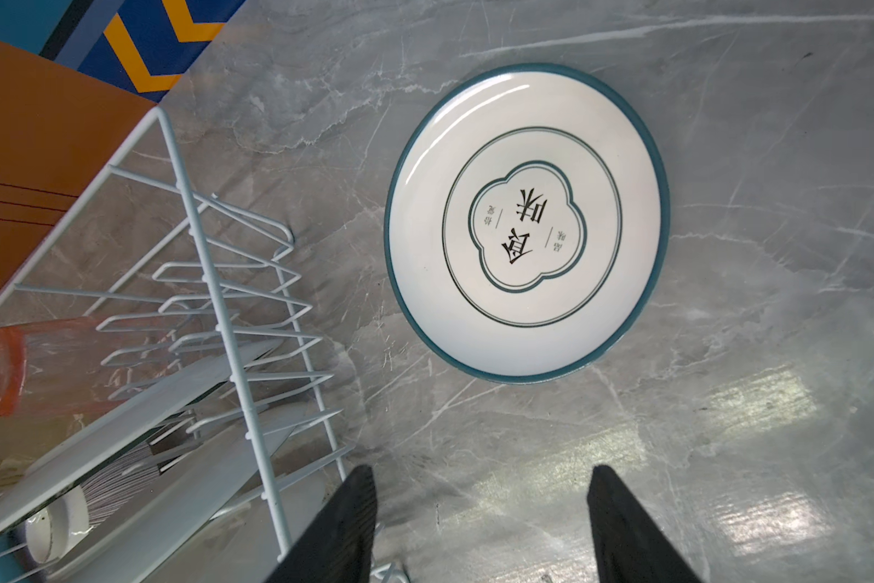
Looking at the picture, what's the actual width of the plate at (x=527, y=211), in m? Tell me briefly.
The plate at (x=527, y=211) measures 0.18 metres across.
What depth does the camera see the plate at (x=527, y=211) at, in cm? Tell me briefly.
In this image, the depth of the plate at (x=527, y=211) is roughly 23 centimetres.
